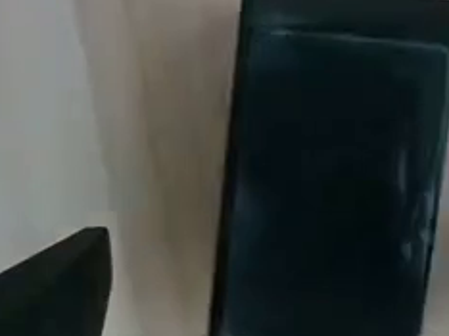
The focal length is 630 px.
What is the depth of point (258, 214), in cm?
9.8
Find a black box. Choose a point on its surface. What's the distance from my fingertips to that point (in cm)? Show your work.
Where the fingertips would meet: pixel (328, 258), depth: about 10.9 cm
Black box: pixel (332, 177), depth: about 9.6 cm
Ahead = object depth - fingertip depth = 9.6 - 10.9 = -1.3 cm
Right of the fingertips: about -0.1 cm
Down from the fingertips: about -1.5 cm
Straight-line distance = sqrt(ahead^2 + right^2 + down^2) = sqrt((-1.3)^2 + (-0.1)^2 + (-1.5)^2) = 2.0 cm
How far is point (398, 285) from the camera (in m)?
0.097
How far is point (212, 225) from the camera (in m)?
0.115
